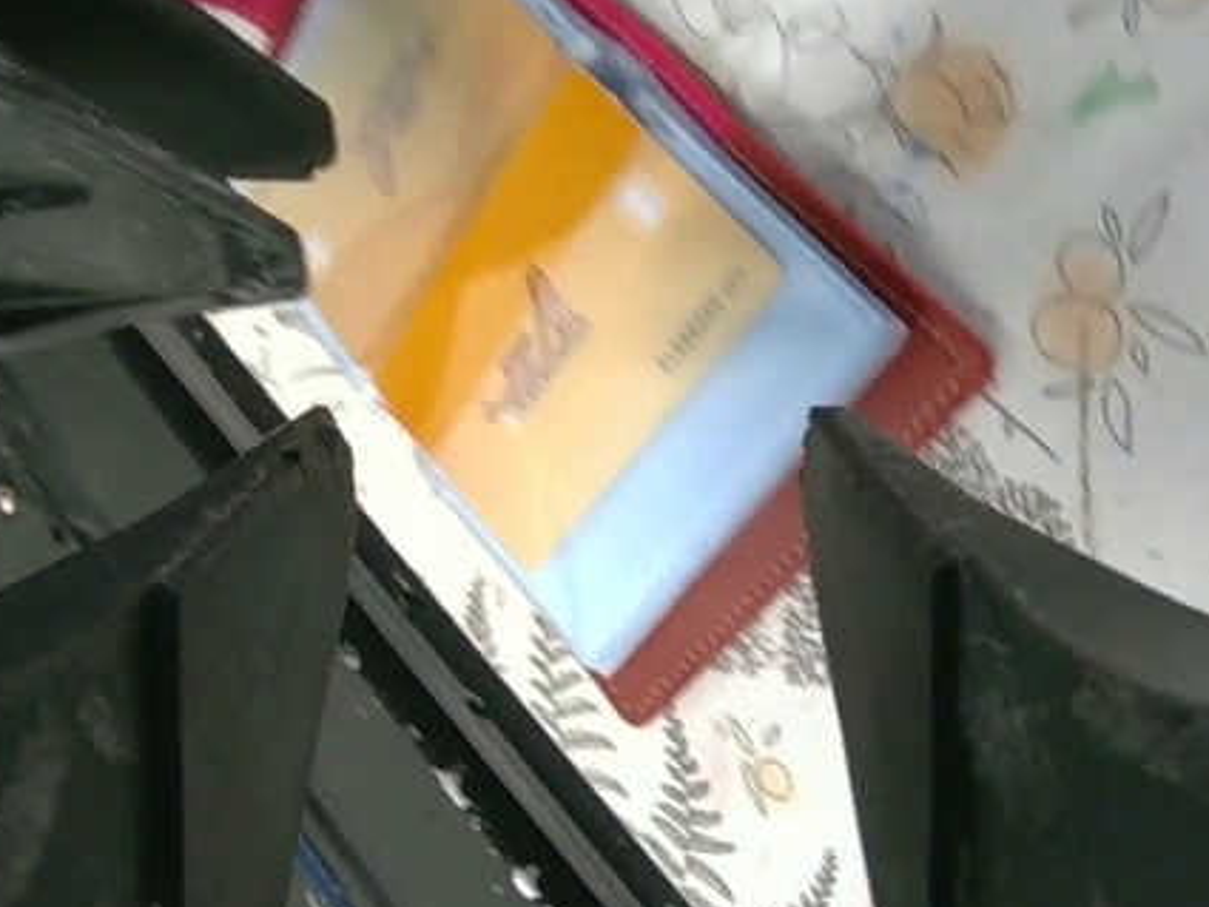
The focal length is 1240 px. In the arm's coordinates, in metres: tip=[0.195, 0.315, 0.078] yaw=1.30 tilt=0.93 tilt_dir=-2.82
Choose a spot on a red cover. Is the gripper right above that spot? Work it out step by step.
Red cover: at (937, 376)
Spot straight below the gripper: (810, 345)
Gap right in the image ≈ 0.019 m
Gap up in the image ≈ -0.004 m
Image right, in the arm's axes = (cos(yaw), sin(yaw)) = (cos(1.30), sin(1.30)) = (0.267, 0.964)
Image up, in the arm's axes = (-sin(yaw), cos(yaw)) = (-0.964, 0.267)
Move = gap right · image right + gap up · image up = 0.019 · (0.267, 0.964) + (-0.004) · (-0.964, 0.267) = (0.009, 0.017) m
Goal = tip + move = (0.195, 0.315) + (0.009, 0.017) = (0.204, 0.332) m
Distance to move = √(0.009² + 0.017²) = 0.019 m
Lined up (within 0.02 m)? 0.019 < 0.02, so yes
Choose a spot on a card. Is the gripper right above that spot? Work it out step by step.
Card: at (601, 291)
Spot straight below the gripper: (810, 345)
Gap right in the image ≈ -0.040 m
Gap up in the image ≈ 0.006 m
Image right, in the arm's axes = (cos(yaw), sin(yaw)) = (cos(1.30), sin(1.30)) = (0.267, 0.964)
Image up, in the arm's axes = (-sin(yaw), cos(yaw)) = (-0.964, 0.267)
Move = gap right · image right + gap up · image up = -0.040 · (0.267, 0.964) + 0.006 · (-0.964, 0.267) = (-0.016, -0.037) m
Goal = tip + move = (0.195, 0.315) + (-0.016, -0.037) = (0.179, 0.278) m
Distance to move = √((-0.016)² + (-0.037)²) = 0.040 m
Lined up (within 0.02 m)? 0.040 ≥ 0.02, so no
